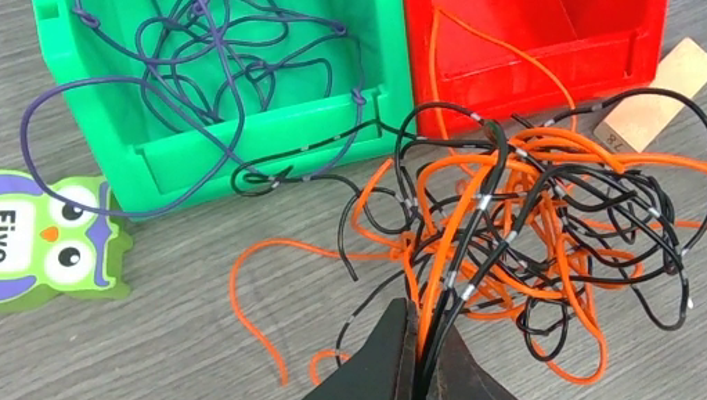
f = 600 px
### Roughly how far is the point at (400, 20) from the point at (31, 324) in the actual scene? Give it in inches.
7.5

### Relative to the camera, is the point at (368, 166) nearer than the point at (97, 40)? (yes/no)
No

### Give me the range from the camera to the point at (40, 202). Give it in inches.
10.0

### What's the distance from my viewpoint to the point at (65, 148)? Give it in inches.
11.1

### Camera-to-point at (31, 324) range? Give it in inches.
10.1

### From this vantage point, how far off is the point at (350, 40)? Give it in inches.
11.1

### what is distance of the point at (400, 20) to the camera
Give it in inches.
9.1

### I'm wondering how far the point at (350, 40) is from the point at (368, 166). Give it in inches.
2.3

